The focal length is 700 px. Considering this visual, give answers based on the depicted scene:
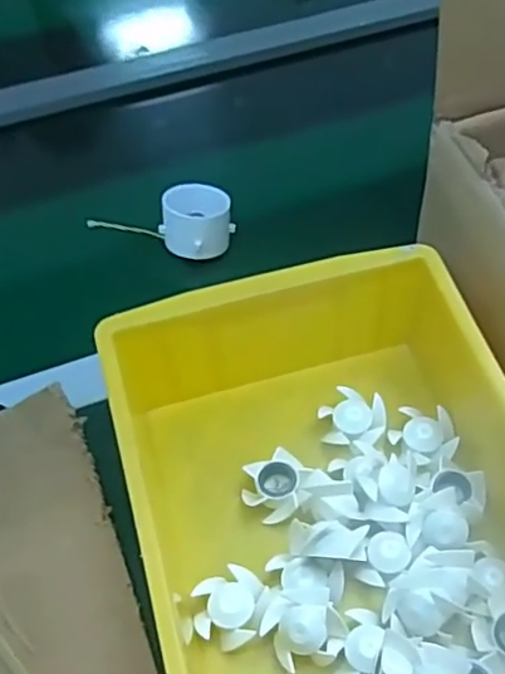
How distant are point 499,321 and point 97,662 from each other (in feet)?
0.974

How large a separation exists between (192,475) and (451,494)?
15.6cm

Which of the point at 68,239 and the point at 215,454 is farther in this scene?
the point at 68,239

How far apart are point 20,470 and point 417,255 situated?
0.886 feet

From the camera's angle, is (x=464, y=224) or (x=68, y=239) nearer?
(x=464, y=224)

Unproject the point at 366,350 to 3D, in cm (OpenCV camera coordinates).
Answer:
(7.7, 1.1, 47.2)

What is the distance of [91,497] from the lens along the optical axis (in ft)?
1.365

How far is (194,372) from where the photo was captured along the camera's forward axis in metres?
0.437

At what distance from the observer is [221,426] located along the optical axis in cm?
45.5

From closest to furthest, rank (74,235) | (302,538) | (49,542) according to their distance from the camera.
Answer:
(302,538) → (49,542) → (74,235)

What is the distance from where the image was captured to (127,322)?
40.5 centimetres

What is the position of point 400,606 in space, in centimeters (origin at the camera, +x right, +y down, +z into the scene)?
(7.7, 14.1, 34.6)

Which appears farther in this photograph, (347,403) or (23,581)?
(347,403)

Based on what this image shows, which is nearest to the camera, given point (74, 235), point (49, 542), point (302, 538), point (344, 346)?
point (302, 538)

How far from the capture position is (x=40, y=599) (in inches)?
15.39

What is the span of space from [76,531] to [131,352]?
109 mm

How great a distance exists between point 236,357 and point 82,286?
0.919 ft

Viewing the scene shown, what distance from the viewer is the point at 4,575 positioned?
399 mm

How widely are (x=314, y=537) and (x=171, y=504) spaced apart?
0.319 feet

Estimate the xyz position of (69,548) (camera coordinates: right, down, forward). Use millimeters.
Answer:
(-105, 124, 403)

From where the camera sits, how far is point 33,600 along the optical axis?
1.281 feet

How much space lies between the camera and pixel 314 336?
44.6 cm

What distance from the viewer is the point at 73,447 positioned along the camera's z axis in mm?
432
